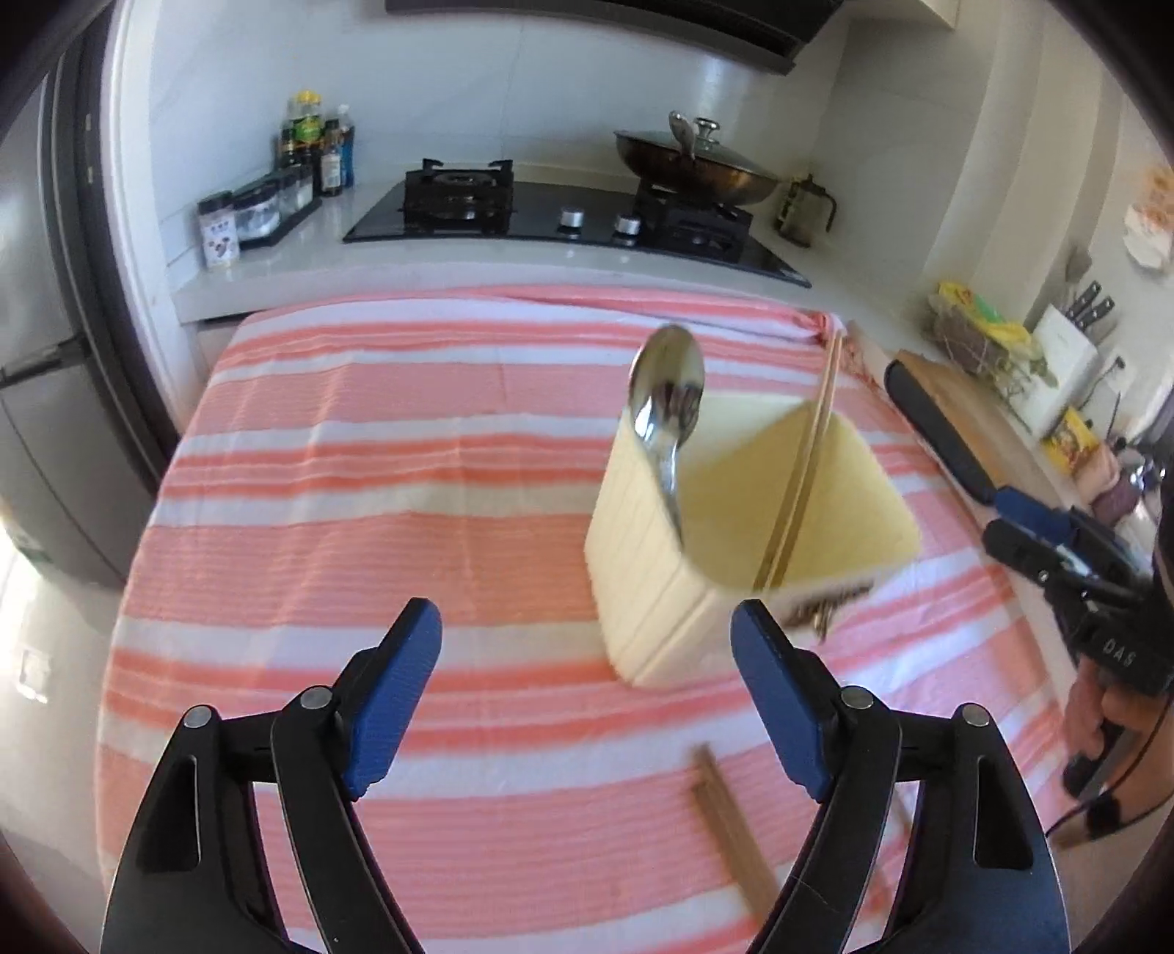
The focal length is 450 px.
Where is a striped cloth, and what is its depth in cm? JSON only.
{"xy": [368, 455], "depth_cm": 33.5}
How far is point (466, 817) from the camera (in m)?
0.187
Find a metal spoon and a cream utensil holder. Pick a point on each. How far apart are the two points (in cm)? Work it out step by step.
Metal spoon: pixel (666, 382), depth ≈ 20.7 cm
Cream utensil holder: pixel (666, 597), depth ≈ 18.9 cm
Offset across the image ≈ 9.7 cm
Depth offset = 20.7 - 18.9 = 1.8 cm
Distance = √(offset across the image² + depth offset²) = √(9.7² + 1.8²) = 9.9 cm
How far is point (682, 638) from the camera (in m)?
0.193
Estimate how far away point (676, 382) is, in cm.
20.6
